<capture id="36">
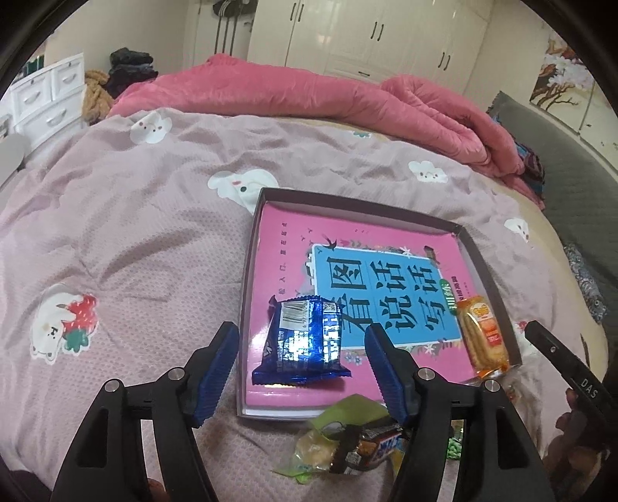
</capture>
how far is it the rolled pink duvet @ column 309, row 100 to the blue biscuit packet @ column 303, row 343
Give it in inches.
About 23.7in.
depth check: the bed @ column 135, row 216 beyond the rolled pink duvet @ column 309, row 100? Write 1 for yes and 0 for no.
0
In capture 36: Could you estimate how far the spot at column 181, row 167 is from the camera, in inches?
The camera is 11.2in from the spot at column 181, row 167.
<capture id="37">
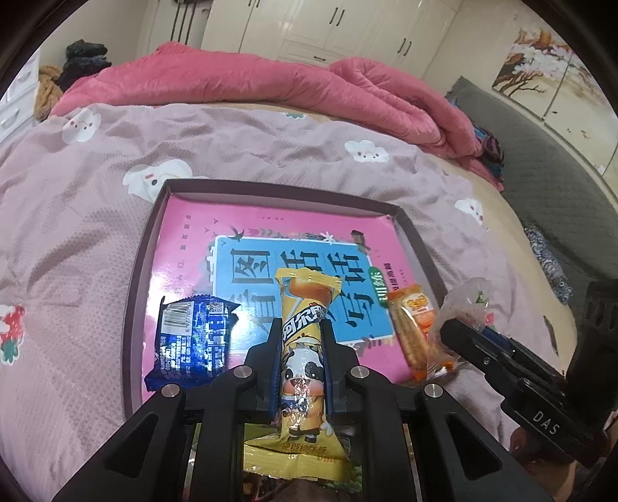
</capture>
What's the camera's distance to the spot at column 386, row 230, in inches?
11.9in.
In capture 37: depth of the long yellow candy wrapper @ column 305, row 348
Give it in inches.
Looks like 3.5in.
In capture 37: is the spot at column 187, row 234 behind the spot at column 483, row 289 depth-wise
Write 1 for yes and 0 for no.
1
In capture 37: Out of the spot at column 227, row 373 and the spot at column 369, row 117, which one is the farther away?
The spot at column 369, row 117, I'd say.
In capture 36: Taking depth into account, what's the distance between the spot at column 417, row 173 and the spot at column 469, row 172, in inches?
It comes to 6.7in.
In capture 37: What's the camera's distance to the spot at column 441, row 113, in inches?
Approximately 27.2in.
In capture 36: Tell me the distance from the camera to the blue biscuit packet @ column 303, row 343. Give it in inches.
The blue biscuit packet @ column 303, row 343 sits about 6.3in away.
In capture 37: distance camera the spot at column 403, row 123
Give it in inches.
Around 24.7in.
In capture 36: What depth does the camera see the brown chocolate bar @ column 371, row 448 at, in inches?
That's 4.1in.
